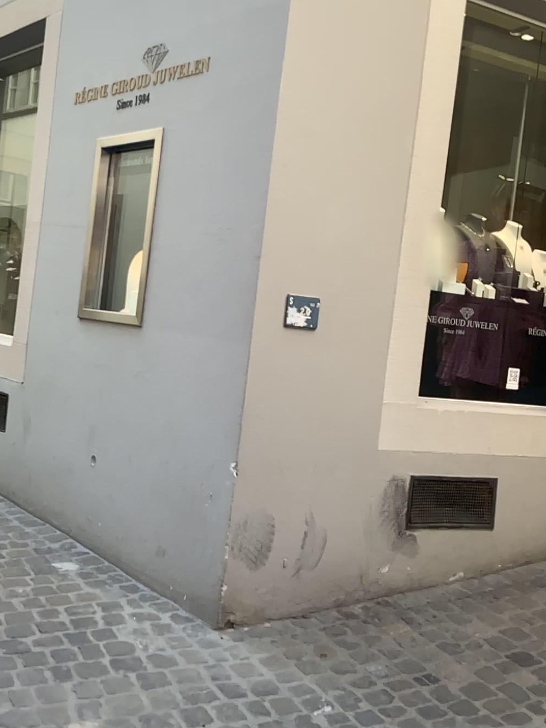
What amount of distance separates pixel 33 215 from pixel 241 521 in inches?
84.8

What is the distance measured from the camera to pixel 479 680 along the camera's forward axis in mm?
2892

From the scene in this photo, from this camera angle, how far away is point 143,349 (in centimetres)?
358

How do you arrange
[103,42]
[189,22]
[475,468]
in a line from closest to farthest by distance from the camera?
[189,22]
[475,468]
[103,42]

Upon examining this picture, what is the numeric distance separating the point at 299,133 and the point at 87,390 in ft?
5.12

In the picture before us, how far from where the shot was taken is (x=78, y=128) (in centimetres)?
415

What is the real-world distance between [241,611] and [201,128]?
1.84 m

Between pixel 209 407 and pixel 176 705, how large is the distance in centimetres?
107

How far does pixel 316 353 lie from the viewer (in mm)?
3232

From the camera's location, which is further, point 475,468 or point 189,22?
point 475,468

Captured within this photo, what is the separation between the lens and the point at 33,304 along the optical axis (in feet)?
14.1

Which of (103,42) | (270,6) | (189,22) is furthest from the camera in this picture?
(103,42)

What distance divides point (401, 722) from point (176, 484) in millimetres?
1195

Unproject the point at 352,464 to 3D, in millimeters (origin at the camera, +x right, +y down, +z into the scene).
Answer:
(303, 382, 3363)

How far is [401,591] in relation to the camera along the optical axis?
3.54 meters

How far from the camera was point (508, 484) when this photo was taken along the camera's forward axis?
3.82 m

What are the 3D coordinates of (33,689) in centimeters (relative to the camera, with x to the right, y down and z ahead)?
(-70, 95, 256)

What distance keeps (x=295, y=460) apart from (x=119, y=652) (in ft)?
2.98

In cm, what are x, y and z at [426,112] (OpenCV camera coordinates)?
(60, -99, 340)

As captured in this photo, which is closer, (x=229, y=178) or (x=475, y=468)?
(x=229, y=178)

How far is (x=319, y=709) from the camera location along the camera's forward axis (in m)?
2.66

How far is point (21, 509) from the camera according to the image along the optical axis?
4.26 metres

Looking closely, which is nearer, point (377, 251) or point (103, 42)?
point (377, 251)
